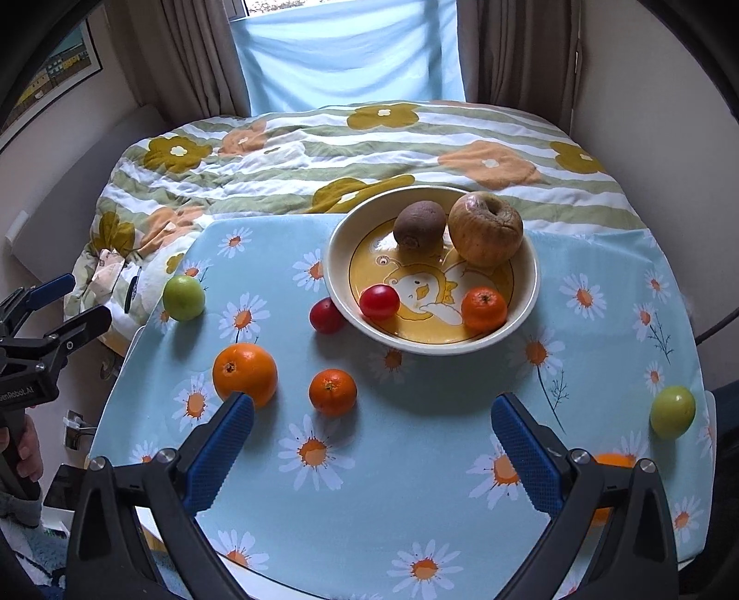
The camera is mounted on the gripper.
Question: Viewing this image upside down (turned, not mirrored), which side of the small green fruit at <183, 297> is the red tomato at <378, 301> on, left or right?
A: left
B: right
Answer: A

Question: Which is horizontally closer to the image's left edge, the small green fruit at <183, 297> or the red tomato at <378, 301>?
A: the red tomato
B: the small green fruit
Answer: B

